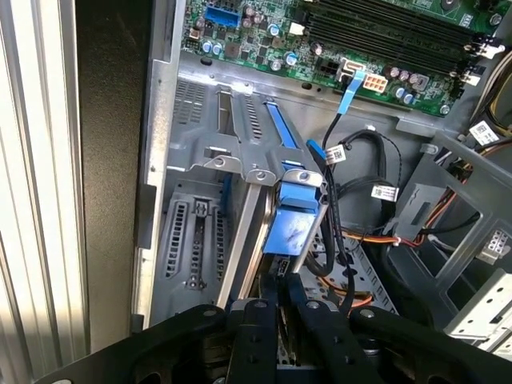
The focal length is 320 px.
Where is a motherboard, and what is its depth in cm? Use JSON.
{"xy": [418, 50], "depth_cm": 24.4}
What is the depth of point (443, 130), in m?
0.30
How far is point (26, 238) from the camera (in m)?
0.33
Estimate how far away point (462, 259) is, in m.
0.25
